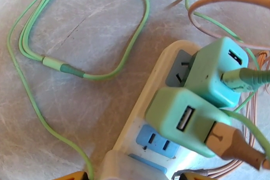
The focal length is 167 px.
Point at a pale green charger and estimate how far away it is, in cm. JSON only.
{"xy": [181, 122], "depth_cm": 8.1}
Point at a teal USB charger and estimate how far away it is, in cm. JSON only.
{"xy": [213, 72], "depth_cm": 8.1}
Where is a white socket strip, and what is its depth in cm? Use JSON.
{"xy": [151, 78], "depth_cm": 13.1}
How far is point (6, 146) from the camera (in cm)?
12.6
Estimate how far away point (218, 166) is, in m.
0.155
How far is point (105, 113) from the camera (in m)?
0.143
